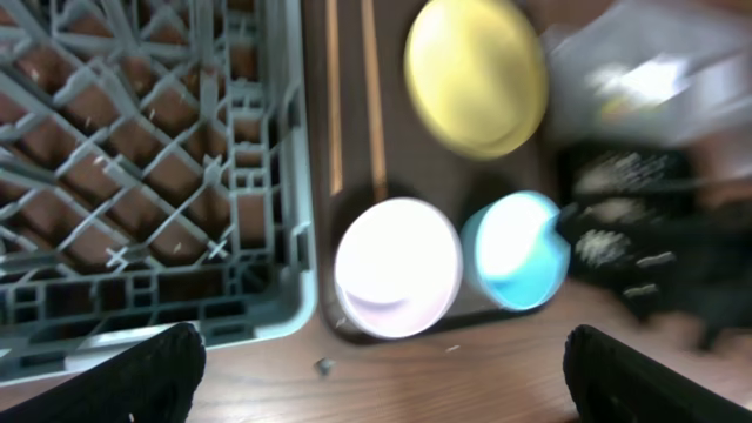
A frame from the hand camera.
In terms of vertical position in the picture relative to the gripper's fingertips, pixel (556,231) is further up.
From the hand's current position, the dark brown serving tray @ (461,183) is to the right.
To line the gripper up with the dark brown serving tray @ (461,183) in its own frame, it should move 9.1 cm to the right and 8.6 cm down.
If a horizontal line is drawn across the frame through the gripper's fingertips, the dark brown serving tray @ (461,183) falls above it.
